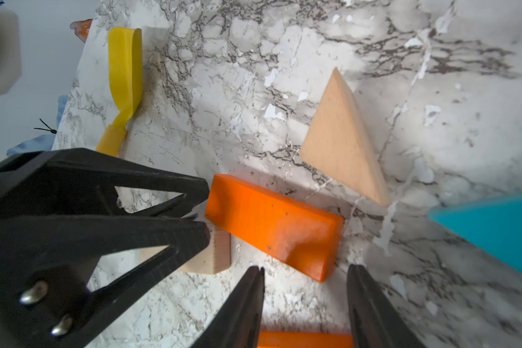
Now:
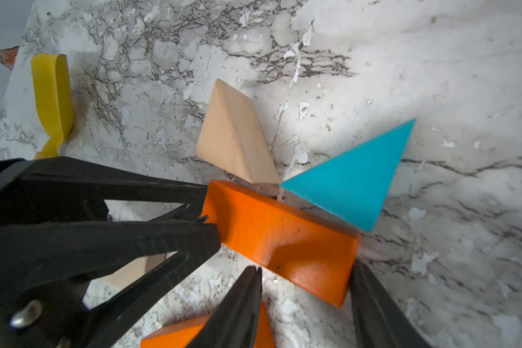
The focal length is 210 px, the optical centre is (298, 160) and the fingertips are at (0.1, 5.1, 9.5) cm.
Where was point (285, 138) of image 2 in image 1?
[401, 147]
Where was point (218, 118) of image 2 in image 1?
[336, 117]
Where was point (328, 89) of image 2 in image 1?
[473, 92]
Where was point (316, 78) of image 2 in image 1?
[455, 76]
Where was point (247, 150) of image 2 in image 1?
[370, 162]
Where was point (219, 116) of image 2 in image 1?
[337, 115]
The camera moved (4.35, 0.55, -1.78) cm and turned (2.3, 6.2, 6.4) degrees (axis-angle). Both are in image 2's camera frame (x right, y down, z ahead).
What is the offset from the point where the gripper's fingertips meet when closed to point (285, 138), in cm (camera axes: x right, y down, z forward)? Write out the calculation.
Same point in image 1: (401, 147)
Lens distortion: small
Without the rotation = (401, 147) rotated by (-2.3, -6.2, -6.4) degrees = (372, 146)
Parallax in x = 372 - 285 = 87 px
Pixels from centre = 372 - 298 = 74 px
Depth = (focal length * move right - pixels from centre * move ahead) / parallax = (210 * 4.35 - 74 * (-1.78)) / 87 = (913.5 - (-131.72)) / 87 = 1045.22 / 87 = 12.0 cm
Right of the camera = (x - centre x) * depth / focal length = (285 - 298) * 12.0 / 210 = -0.7 cm
Down from the camera = (y - centre y) * depth / focal length = (138 - 160) * 12.0 / 210 = -1.3 cm
From the fingertips = (right, down, depth) - fingertips = (-0.7, -1.3, 12.0) - (0.1, 5.1, 9.5) = (-0.8, -6.4, 2.5) cm
Between the fingers? no
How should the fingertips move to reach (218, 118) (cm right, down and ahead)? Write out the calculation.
Same point in image 1: (336, 117)
Lens distortion: small
Without the rotation = (336, 117) rotated by (-2.3, -6.2, -6.4) degrees = (308, 124)
Parallax in x = 308 - 218 = 90 px
Pixels from centre = 308 - 298 = 10 px
Depth = (focal length * move right - pixels from centre * move ahead) / parallax = (210 * 4.35 - 10 * (-1.78)) / 90 = (913.5 - (-17.8)) / 90 = 931.3 / 90 = 10.3 cm
Right of the camera = (x - centre x) * depth / focal length = (218 - 298) * 10.3 / 210 = -3.9 cm
Down from the camera = (y - centre y) * depth / focal length = (118 - 160) * 10.3 / 210 = -2.1 cm
From the fingertips = (right, down, depth) - fingertips = (-3.9, -2.1, 10.3) - (0.1, 5.1, 9.5) = (-4.0, -7.2, 0.8) cm
Between the fingers? no
